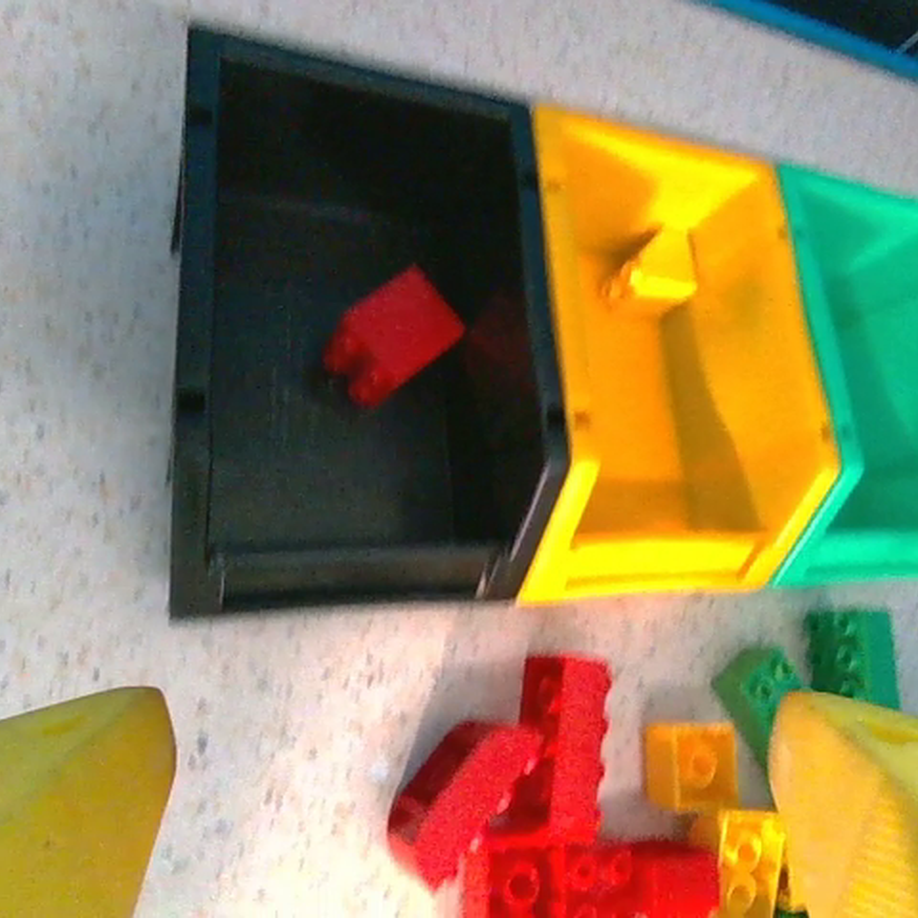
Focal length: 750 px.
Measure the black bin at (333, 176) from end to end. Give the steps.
Physical size ≈ 17.8 cm
Endpoints: (367, 599), (377, 73)
Size in pixels = √((377 - 367)² + (599 - 73)²) = 526 px
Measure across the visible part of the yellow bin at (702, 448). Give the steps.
Physical size ≈ 18.1 cm
Endpoints: (678, 588), (690, 144)
Size in pixels = √((690 - 678)² + (588 - 144)²) = 444 px
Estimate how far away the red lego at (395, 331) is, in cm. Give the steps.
Physical size ≈ 4.9 cm
Endpoints: (341, 374), (440, 296)
Size in pixels = √((440 - 341)² + (374 - 296)²) = 126 px
Distance = focal length × physical size / size in pixels = 750 × 4.9 / 126 = 29.2 cm
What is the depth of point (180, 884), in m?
0.238
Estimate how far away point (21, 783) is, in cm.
6.7
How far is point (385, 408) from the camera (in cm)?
30.3
